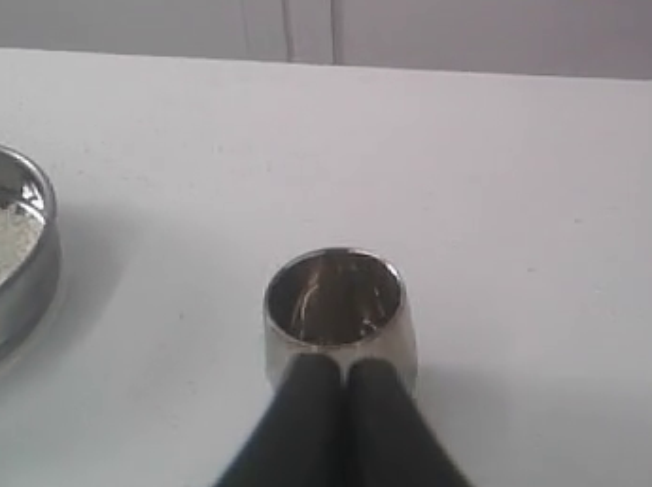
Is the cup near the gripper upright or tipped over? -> It is standing upright.
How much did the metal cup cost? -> The photo can't show what the cup cost.
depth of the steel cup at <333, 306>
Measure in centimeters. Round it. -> 48 centimetres
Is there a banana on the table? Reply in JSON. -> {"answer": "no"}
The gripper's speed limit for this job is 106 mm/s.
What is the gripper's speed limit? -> The gripper's speed limit is 106 mm/s.
